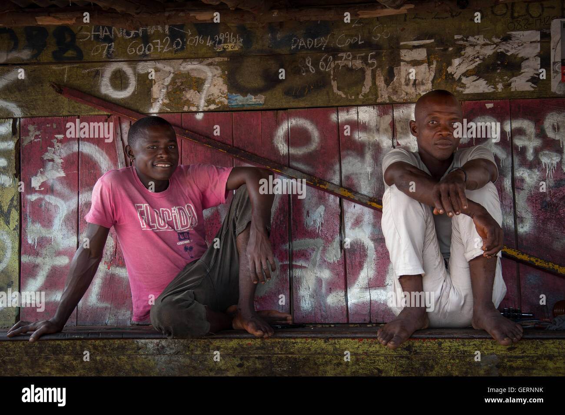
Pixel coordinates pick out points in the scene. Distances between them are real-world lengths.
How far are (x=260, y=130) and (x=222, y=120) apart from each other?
274 millimetres

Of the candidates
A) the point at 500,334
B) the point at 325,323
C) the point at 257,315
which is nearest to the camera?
the point at 500,334

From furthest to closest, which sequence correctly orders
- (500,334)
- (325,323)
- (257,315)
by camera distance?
(325,323) > (257,315) > (500,334)

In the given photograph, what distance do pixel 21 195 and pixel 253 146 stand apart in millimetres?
1646

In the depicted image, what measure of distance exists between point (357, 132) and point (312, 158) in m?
0.35

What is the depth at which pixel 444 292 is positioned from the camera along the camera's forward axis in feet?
8.07

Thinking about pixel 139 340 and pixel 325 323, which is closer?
pixel 139 340

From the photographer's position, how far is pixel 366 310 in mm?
3285

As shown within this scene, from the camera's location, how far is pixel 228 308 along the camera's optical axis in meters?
2.82

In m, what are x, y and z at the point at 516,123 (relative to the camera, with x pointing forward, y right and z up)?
(3.22, 1.52, 0.54)

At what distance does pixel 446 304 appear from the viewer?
247 cm

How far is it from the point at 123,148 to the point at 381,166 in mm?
1763

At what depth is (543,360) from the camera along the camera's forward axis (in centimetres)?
227

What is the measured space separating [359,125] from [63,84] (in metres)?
2.06

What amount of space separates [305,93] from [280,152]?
44cm

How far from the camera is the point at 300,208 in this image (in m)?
3.37

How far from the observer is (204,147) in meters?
3.40

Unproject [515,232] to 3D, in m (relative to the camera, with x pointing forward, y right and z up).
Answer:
(3.21, 1.50, -0.16)

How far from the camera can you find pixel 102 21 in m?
3.11

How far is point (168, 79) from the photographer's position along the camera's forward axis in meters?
3.42

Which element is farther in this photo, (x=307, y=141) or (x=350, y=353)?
(x=307, y=141)

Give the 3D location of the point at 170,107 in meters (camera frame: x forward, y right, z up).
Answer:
(3.41, -0.77, 0.69)

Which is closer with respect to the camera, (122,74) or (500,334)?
(500,334)
